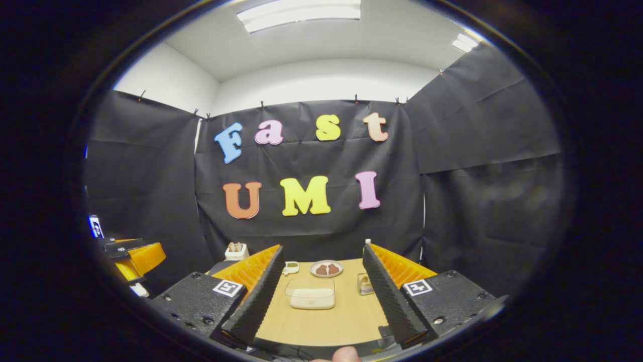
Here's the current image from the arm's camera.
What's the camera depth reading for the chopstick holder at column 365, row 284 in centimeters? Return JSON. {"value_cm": 55.4}
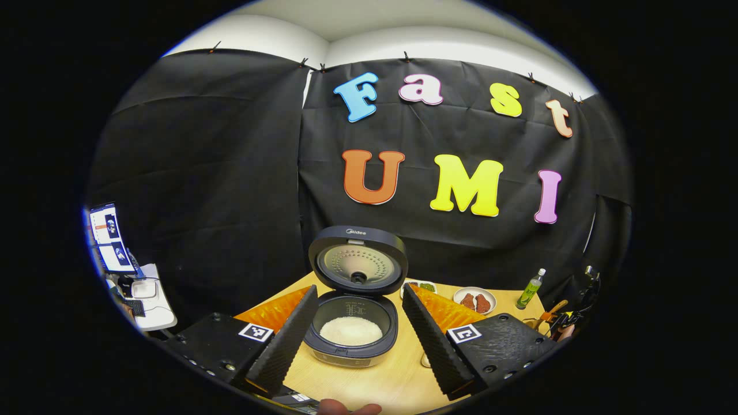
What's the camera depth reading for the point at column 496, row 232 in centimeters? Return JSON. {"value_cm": 70.7}
